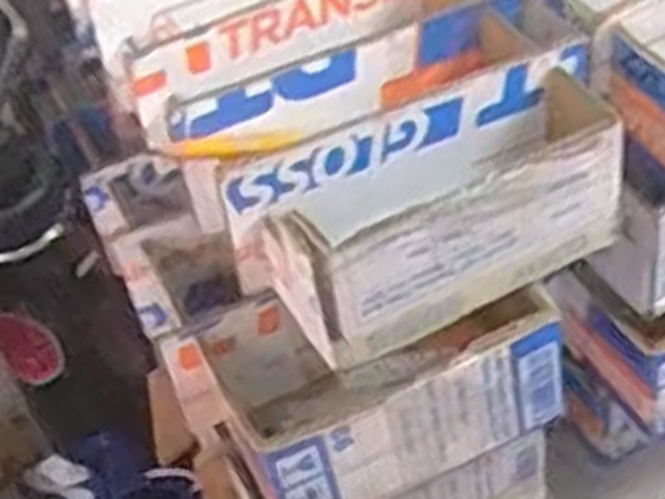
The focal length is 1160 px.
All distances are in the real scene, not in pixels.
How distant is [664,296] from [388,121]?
7.95 inches

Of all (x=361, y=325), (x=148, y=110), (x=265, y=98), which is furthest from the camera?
(x=148, y=110)

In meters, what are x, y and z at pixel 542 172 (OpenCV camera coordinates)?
(0.090, -0.033, 0.492)

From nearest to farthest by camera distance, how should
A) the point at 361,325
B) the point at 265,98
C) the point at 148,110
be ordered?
the point at 361,325
the point at 265,98
the point at 148,110

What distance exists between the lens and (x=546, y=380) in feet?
1.796

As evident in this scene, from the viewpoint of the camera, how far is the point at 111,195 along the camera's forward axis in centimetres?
66.6

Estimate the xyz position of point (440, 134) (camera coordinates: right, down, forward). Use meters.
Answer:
(0.050, -0.052, 0.536)

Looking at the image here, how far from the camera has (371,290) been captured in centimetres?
48.7

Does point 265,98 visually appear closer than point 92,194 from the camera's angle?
Yes

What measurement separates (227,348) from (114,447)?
0.177 meters

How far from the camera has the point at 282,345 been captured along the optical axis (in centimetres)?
58.6

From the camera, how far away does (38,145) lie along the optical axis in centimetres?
65.2

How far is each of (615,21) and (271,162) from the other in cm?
18.3

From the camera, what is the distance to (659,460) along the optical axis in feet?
2.415

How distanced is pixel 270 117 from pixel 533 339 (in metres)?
0.162

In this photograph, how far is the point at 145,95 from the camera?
2.011ft

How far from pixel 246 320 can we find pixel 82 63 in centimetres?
27.4

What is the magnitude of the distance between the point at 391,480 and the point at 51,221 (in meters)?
0.235

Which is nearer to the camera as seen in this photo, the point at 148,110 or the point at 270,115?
the point at 270,115

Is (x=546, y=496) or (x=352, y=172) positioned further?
(x=546, y=496)

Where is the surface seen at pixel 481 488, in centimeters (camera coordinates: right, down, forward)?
(7.7, 12.5, 59.5)

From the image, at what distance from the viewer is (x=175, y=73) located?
611 millimetres

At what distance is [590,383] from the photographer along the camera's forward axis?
0.707 meters
